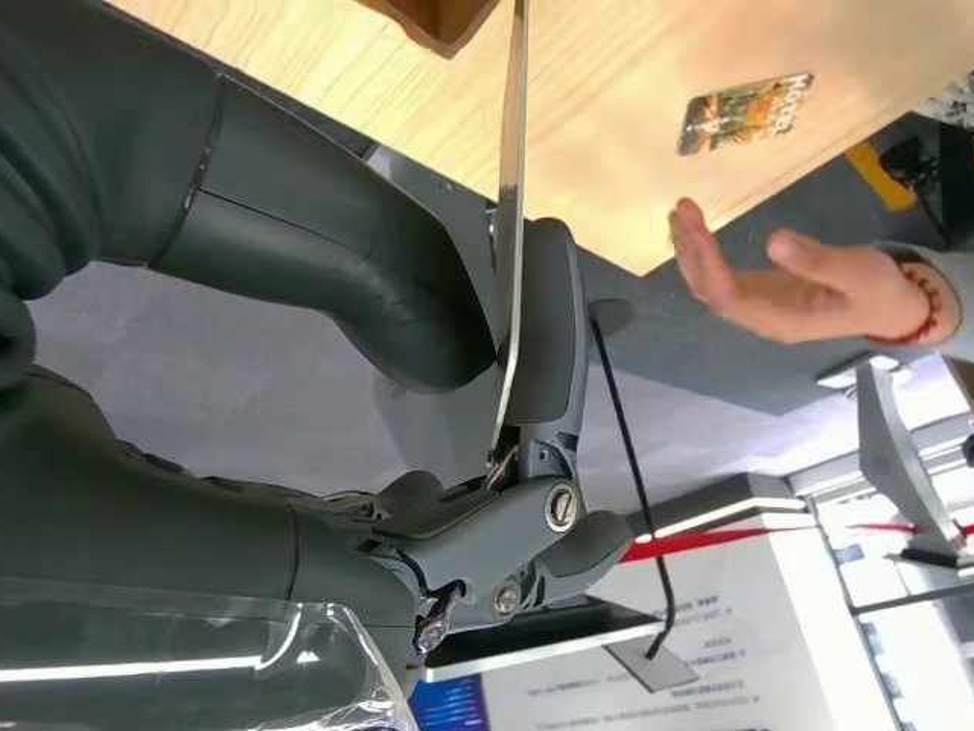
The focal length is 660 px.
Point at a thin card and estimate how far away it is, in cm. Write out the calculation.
Position in the image: (740, 114)
Edge pixels: (681, 128), (803, 101)
Apparent size = √((803 - 681)² + (128 - 101)²) = 125 px
Physical size ≈ 8.7 cm
Depth = focal length · physical size / apparent size = 660 · 8.7 / 125 = 45.9 cm
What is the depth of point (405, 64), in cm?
36.5
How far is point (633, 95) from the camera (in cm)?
41.7
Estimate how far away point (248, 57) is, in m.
0.343
